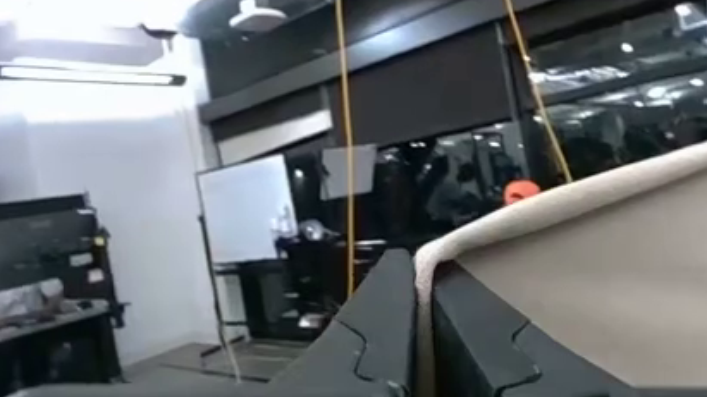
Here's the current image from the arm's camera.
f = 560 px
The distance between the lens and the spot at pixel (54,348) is 3.08 meters.
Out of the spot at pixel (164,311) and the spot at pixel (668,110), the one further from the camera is the spot at pixel (164,311).
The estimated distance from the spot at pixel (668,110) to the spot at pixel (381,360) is 3.38 meters.
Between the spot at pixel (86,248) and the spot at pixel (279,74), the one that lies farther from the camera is the spot at pixel (279,74).
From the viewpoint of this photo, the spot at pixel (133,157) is 4.26 meters away.
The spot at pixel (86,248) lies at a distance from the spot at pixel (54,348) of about 0.58 meters.
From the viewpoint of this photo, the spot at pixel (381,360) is 0.06 meters away.
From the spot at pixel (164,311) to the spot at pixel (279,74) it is 1.97 meters.
